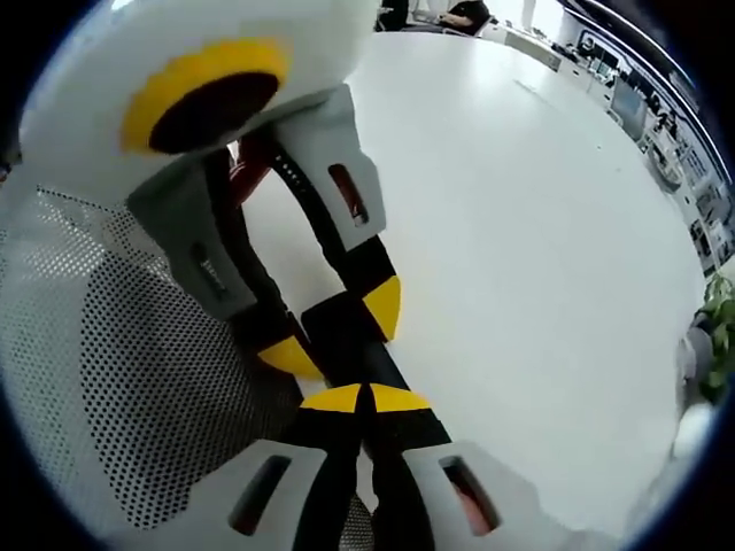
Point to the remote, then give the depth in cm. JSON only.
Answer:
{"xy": [373, 362], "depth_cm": 14.7}

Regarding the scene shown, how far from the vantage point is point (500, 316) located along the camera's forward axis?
163mm

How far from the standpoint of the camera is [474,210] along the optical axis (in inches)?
7.57

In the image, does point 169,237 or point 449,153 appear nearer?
point 169,237

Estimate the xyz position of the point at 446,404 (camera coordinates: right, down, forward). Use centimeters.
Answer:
(5.5, 8.9, 14.5)

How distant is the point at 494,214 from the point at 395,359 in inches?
5.94

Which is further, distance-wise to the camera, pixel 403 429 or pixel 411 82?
pixel 411 82

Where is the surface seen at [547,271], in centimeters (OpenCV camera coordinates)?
(15.9, -0.4, 17.0)

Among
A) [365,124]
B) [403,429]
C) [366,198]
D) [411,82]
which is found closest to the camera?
[403,429]

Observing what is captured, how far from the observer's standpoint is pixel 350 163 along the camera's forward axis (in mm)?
95

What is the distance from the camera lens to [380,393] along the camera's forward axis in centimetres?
10.2

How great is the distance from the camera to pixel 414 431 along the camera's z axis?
0.240 ft

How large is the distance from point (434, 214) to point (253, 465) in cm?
19.9

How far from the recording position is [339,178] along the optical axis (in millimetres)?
101

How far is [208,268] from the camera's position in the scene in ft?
0.31

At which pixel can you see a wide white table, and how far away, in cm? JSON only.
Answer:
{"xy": [541, 230], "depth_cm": 18.4}

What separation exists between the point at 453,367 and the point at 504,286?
76mm

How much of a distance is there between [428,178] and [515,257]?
105mm

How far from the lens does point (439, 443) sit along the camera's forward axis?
0.06 metres
